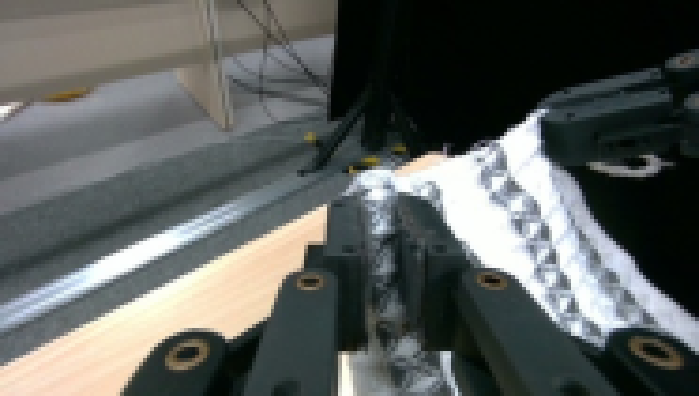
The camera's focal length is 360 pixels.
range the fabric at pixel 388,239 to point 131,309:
1.1 feet
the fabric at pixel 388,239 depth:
0.3 feet
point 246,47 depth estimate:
4.8 feet
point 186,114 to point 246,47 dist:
1.5 feet
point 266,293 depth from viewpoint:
1.2 feet
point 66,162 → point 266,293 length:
4.8 feet
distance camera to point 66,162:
4.5 feet
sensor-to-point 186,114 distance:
5.5 feet
